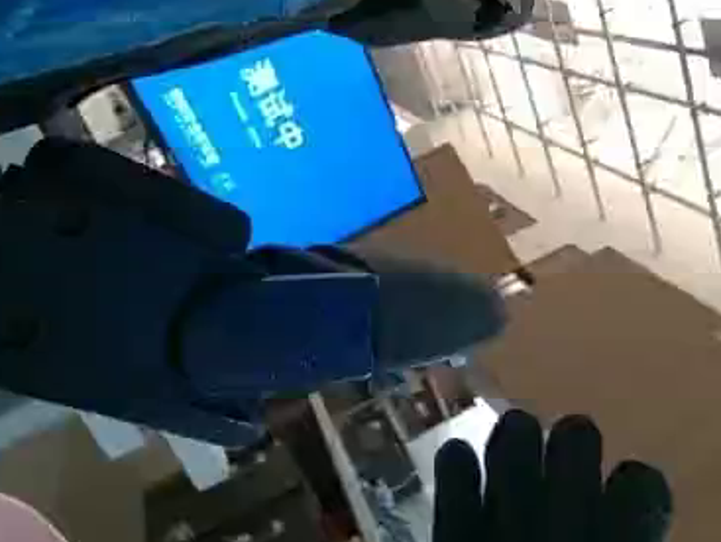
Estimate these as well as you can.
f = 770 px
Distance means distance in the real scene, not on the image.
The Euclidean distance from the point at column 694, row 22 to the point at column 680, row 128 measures 2.0 ft.
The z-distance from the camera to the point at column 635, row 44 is 12.1 ft.
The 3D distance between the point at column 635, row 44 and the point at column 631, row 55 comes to 0.4 ft.
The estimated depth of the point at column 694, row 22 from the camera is 10.7 ft.
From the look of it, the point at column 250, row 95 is 3.9 ft from the camera.
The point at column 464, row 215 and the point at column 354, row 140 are 7.9 ft apart.
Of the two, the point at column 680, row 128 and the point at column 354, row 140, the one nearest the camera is the point at column 354, row 140.
